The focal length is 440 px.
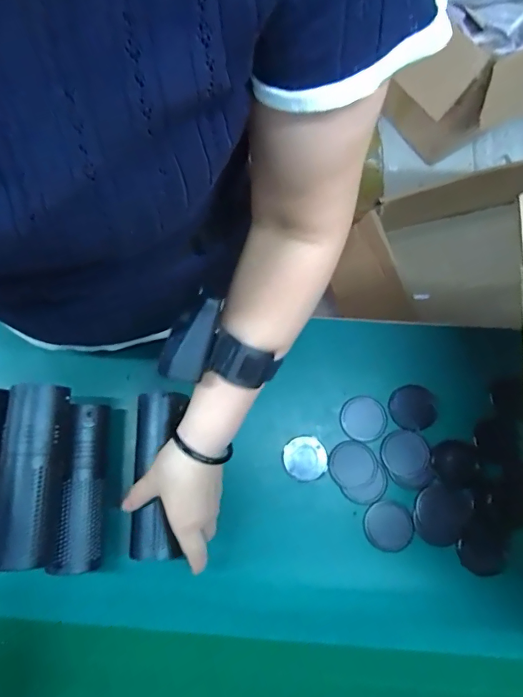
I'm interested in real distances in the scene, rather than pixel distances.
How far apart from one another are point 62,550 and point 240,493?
0.188 metres

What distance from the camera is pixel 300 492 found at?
49.6cm

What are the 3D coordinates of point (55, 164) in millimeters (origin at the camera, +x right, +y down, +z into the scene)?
(-87, -78, 184)

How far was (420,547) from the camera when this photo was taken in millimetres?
484

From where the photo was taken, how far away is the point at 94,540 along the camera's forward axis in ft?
1.475

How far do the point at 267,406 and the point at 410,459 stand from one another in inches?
6.64

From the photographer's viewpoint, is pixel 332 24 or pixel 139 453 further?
pixel 139 453

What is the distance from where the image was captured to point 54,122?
0.565ft

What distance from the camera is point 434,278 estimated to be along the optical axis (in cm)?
114.3

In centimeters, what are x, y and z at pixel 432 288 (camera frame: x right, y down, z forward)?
(43.6, -15.5, 114.1)

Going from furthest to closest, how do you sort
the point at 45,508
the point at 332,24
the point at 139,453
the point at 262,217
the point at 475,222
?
the point at 475,222, the point at 139,453, the point at 45,508, the point at 262,217, the point at 332,24

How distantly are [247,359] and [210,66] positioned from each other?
0.707ft

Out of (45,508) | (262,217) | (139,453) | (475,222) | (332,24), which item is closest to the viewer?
(332,24)

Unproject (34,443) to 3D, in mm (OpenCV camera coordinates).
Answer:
(-210, 88, 408)

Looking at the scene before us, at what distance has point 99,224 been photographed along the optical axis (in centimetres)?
20.9

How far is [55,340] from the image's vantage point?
18.40 inches

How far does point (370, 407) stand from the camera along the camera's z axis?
1.685 feet

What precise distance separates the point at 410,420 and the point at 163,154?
1.360ft

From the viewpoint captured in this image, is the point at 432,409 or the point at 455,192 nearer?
the point at 432,409

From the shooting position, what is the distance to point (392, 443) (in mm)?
505

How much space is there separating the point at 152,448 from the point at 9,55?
37.3cm

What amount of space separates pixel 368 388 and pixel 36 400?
0.352 meters

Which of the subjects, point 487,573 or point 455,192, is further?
point 455,192
